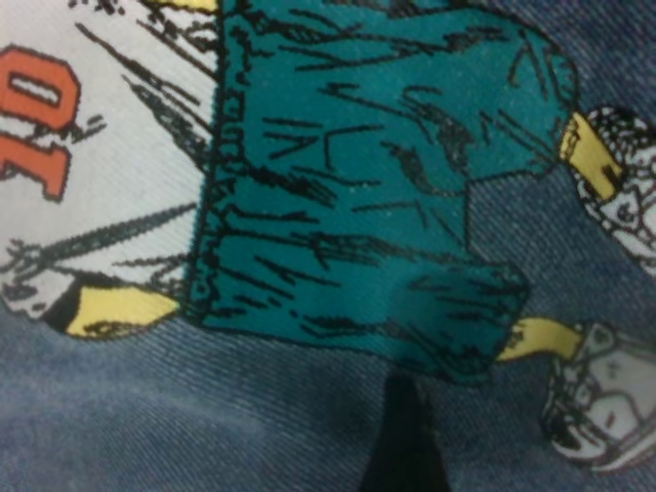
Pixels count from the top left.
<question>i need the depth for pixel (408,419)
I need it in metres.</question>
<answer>0.104 m</answer>
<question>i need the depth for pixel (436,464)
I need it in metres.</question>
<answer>0.091 m</answer>
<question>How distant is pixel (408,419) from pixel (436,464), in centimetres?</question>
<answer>1.3 cm</answer>
